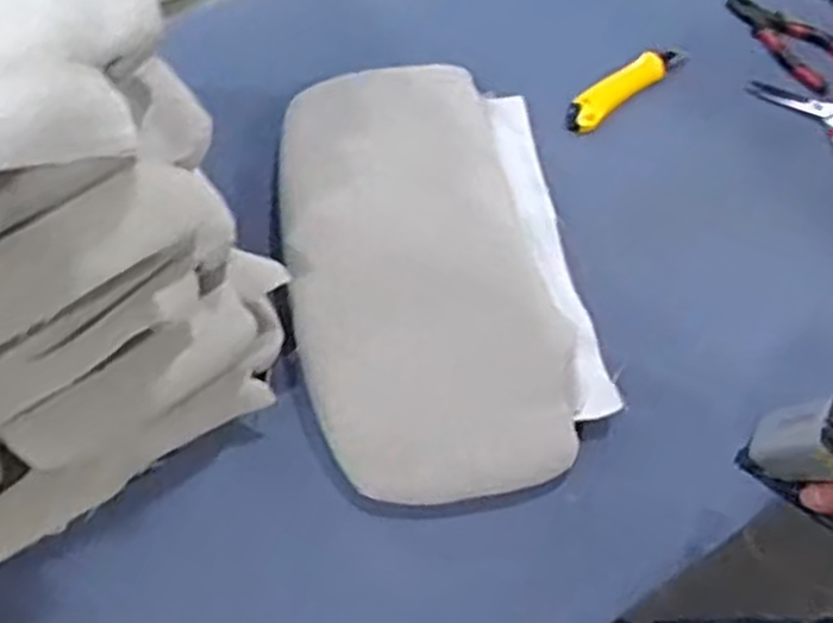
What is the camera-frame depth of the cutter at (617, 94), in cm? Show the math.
Edge pixels: (567, 129), (674, 50)
Real size parallel to the image plane ≈ 13.8 cm
Size in pixels = √((674 − 567)² + (129 − 50)²) = 133 px
Focal length ≈ 890 px
Distance from the camera = focal length × real size / size in pixels = 890 × 13.8 / 133 = 92.3 cm
